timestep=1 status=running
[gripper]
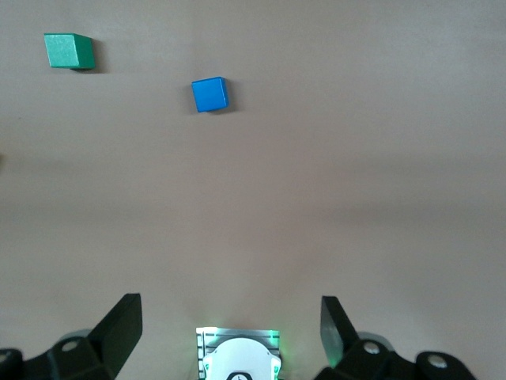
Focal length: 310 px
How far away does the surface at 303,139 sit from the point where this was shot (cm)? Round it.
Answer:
That's 56 centimetres.
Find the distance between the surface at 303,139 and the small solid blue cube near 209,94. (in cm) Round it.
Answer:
~19 centimetres
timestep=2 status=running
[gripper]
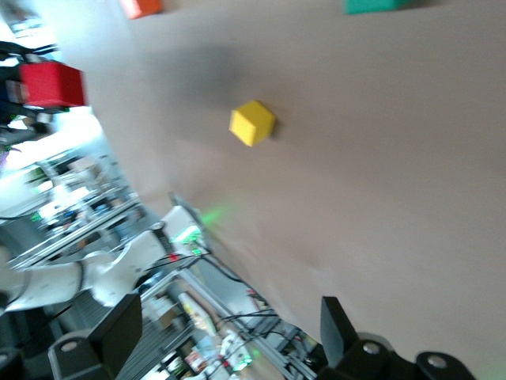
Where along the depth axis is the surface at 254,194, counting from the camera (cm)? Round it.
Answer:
Maybe 70 centimetres.
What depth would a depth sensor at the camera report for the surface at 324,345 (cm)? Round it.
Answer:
14 centimetres from the camera.
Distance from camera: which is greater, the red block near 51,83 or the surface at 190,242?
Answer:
I'd go with the surface at 190,242.
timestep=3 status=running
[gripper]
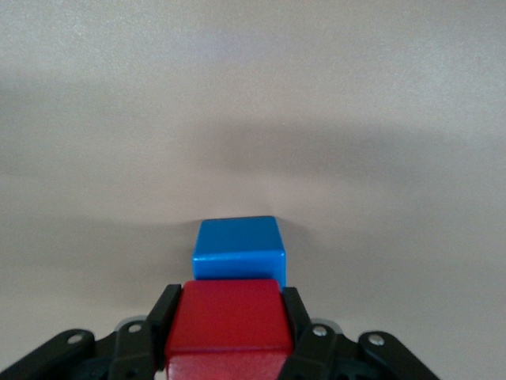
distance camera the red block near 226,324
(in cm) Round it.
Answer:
Roughly 13 centimetres.
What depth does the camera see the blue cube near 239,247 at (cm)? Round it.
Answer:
Estimated at 17 centimetres.
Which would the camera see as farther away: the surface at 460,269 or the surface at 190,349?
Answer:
The surface at 460,269 is deeper.
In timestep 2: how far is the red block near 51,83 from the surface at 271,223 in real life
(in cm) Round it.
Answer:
Straight line: 49 centimetres.
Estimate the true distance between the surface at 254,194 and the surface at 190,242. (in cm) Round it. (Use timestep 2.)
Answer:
The distance is about 53 centimetres.
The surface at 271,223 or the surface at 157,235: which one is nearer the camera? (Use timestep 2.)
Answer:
It looks like the surface at 271,223 is nearer.
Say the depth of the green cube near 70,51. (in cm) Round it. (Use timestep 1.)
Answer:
The green cube near 70,51 sits about 48 centimetres away.
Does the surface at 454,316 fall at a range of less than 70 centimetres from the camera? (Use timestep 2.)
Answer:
Yep.
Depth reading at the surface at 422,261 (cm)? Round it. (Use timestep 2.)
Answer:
That's 44 centimetres.
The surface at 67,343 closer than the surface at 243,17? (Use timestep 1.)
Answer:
Yep.
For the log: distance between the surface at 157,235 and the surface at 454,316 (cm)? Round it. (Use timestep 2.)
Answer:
Estimated: 90 centimetres.
